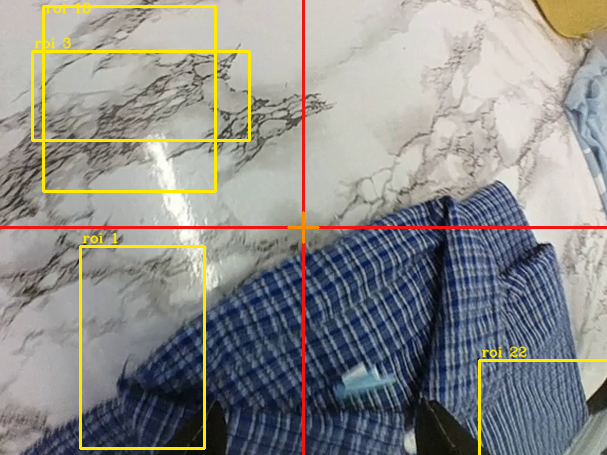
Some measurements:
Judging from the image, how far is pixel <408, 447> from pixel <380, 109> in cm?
Approximately 17.5 cm
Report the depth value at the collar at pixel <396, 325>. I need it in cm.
Approximately 14.1 cm
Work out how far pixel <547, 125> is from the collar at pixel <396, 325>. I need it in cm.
Approximately 26.7 cm
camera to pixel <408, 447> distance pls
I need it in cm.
Approximately 13.1 cm
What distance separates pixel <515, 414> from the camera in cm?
Approximately 15.8 cm
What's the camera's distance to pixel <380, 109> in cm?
Approximately 19.3 cm
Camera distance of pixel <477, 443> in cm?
Approximately 6.3 cm
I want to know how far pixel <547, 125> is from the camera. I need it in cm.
Approximately 27.0 cm
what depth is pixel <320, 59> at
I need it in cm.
Approximately 18.2 cm
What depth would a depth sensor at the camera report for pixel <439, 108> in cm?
Approximately 21.2 cm
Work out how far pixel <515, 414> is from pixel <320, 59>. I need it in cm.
Approximately 22.8 cm
